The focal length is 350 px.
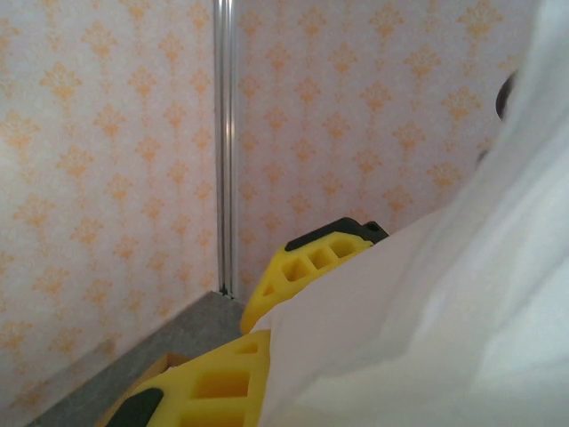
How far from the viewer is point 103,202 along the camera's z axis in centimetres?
62.0

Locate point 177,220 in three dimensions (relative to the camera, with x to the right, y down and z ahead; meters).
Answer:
(-0.231, 0.013, 0.787)

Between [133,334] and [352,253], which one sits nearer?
[352,253]

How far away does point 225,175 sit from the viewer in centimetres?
85.1

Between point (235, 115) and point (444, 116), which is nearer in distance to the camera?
point (444, 116)

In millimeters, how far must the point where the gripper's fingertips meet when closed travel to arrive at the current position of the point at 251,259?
843

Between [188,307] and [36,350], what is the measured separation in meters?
0.35

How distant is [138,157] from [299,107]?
334 mm

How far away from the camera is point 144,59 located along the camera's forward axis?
61.5 cm

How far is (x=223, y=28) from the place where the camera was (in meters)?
0.73

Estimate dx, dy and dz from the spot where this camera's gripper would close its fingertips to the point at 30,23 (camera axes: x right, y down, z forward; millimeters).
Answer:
(-334, -289, 369)

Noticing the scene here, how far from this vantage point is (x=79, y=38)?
51.7 cm

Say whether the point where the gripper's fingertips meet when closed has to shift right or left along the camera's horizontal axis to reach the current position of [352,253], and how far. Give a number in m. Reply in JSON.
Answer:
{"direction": "right", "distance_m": 0.029}

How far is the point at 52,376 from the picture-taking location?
61.5cm

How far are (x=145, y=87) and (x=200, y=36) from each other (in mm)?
173

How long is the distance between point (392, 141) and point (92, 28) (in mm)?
532

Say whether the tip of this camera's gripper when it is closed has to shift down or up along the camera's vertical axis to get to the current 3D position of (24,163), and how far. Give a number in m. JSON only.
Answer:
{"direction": "up", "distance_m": 0.108}

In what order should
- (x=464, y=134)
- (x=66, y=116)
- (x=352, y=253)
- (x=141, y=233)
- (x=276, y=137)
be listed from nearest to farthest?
(x=352, y=253)
(x=66, y=116)
(x=464, y=134)
(x=141, y=233)
(x=276, y=137)

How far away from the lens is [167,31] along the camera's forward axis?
641 mm

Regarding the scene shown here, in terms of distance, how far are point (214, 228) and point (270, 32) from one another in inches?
18.75

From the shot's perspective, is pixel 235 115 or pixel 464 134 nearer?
pixel 464 134

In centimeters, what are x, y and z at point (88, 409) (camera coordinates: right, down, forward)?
(-33.4, 34.0, 60.3)

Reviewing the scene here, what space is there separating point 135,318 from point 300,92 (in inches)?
23.26

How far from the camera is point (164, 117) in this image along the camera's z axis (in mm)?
685

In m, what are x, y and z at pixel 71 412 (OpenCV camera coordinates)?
(-0.359, 0.341, 0.596)

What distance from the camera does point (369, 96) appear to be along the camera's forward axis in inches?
25.40

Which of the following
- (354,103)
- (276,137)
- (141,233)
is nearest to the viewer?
(354,103)
